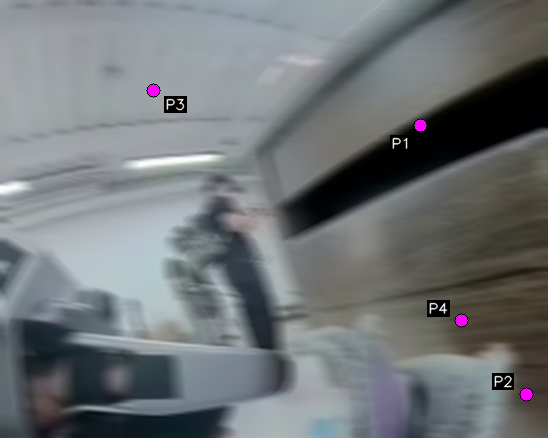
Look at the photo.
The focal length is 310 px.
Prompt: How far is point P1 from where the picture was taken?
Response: 0.148 metres

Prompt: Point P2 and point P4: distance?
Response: 0.055 metres

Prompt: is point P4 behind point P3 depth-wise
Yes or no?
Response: No

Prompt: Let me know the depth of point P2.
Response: 0.102 metres

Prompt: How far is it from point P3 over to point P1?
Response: 3.707 metres

